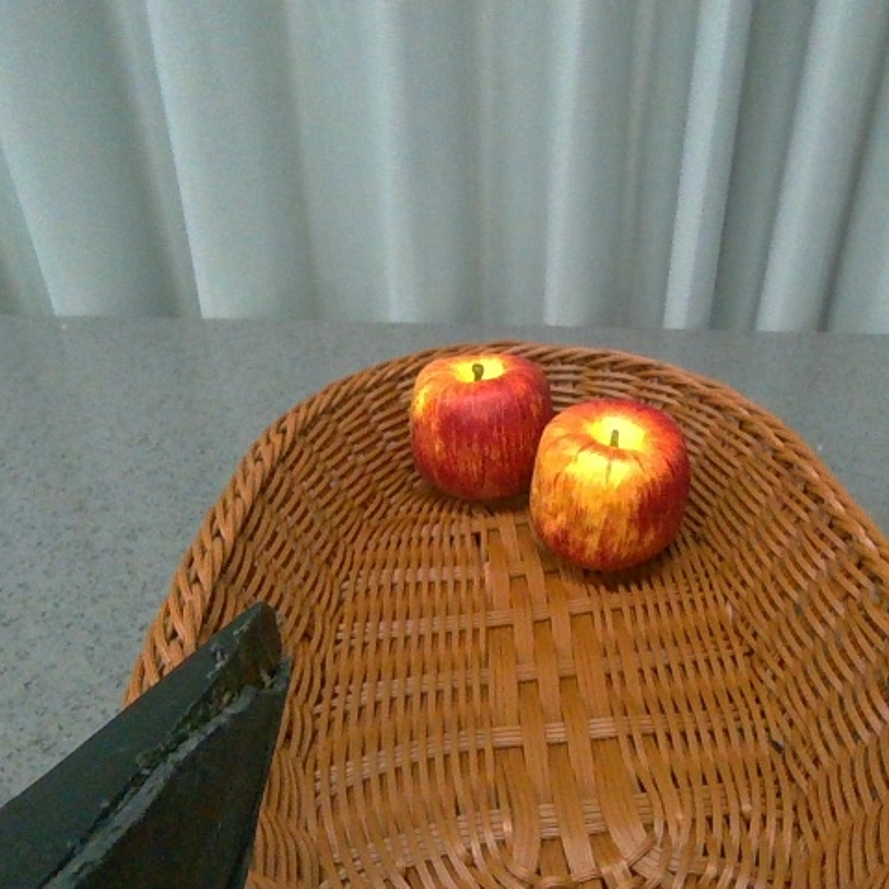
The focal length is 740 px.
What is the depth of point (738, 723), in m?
0.25
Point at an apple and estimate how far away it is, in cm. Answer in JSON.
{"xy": [610, 489], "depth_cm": 28.5}
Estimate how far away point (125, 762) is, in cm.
6.8
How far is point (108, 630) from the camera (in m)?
0.31
